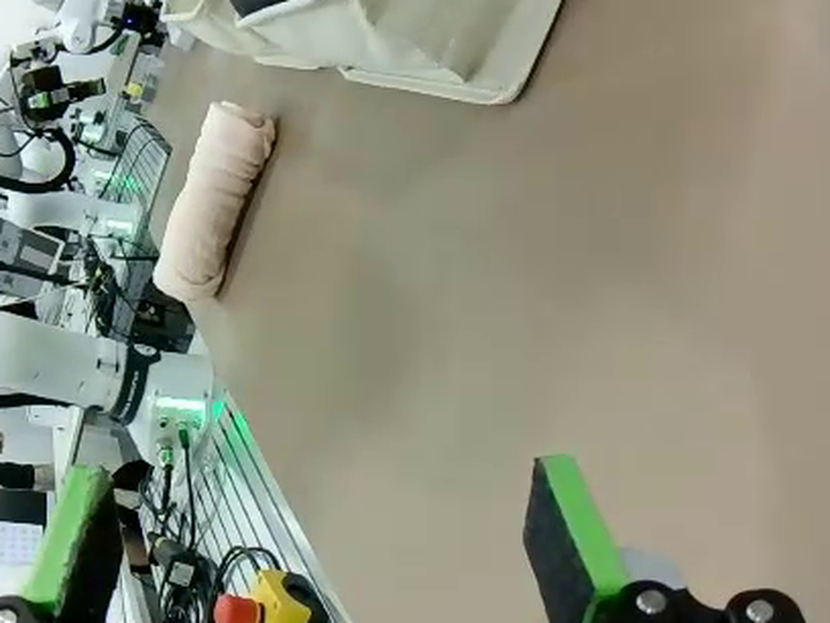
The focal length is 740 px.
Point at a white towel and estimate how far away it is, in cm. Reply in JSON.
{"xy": [234, 141], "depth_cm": 74.3}
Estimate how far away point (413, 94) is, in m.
0.538
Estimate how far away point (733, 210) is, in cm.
27.2
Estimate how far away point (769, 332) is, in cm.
24.5
